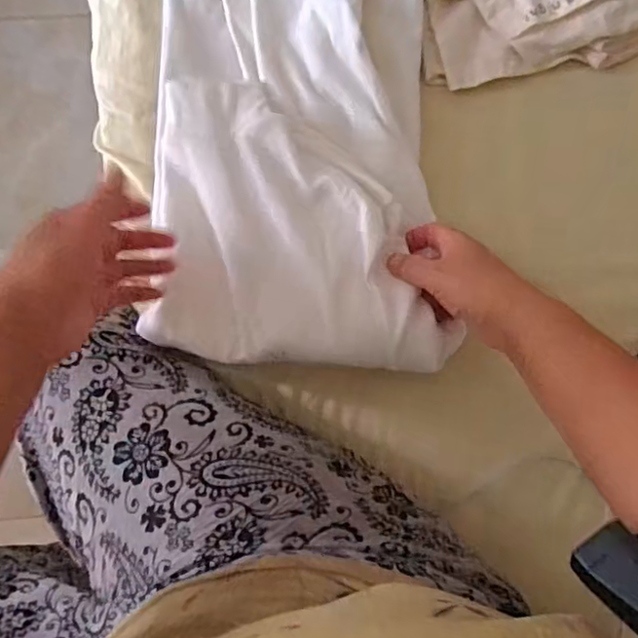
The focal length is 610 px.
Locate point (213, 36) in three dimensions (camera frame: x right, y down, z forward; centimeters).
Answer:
(-8.7, -24.0, 53.0)

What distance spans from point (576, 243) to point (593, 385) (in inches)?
9.13

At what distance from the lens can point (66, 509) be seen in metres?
0.444

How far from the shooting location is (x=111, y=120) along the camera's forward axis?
0.548 m

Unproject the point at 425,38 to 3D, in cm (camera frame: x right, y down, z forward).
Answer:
(9.4, -24.5, 53.1)

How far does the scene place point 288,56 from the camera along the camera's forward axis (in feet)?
1.702

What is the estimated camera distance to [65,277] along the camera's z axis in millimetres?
340

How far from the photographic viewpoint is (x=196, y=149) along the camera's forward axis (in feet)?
1.622

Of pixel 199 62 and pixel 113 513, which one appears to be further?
pixel 199 62

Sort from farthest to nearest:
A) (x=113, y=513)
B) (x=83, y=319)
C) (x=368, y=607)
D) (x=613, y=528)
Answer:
(x=113, y=513)
(x=83, y=319)
(x=613, y=528)
(x=368, y=607)

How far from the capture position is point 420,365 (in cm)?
46.3

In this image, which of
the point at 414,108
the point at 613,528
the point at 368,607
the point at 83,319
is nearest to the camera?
the point at 368,607

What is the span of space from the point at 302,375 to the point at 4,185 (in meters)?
0.794

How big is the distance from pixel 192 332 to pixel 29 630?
0.929 feet

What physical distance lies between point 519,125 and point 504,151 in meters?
0.028

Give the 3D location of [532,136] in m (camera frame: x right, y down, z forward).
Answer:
(0.198, -0.168, 0.551)

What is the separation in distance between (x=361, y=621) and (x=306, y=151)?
1.256ft

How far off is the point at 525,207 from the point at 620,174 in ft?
0.302

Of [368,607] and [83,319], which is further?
[83,319]

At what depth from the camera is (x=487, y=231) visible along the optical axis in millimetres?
543

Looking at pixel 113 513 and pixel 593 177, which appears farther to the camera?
pixel 593 177

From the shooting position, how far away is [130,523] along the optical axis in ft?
1.333

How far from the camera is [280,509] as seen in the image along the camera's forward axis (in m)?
0.390
